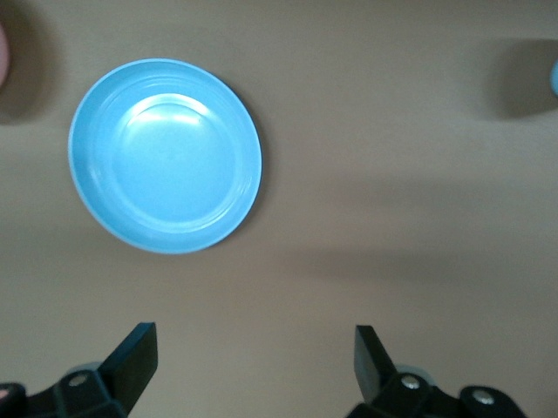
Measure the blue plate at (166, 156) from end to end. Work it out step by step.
Actual size: about 20.0 cm
Endpoints: (165, 59), (165, 252)
Size in the image = 252 - 59 = 193 px
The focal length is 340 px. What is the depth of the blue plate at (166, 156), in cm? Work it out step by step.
Depth = focal length * actual size / size in the image = 340 * 20.0 / 193 = 35.2 cm
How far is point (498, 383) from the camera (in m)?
0.427
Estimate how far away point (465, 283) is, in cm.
39.6
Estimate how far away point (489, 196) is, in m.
0.372
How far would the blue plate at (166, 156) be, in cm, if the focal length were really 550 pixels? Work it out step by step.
Depth = focal length * actual size / size in the image = 550 * 20.0 / 193 = 57.0 cm
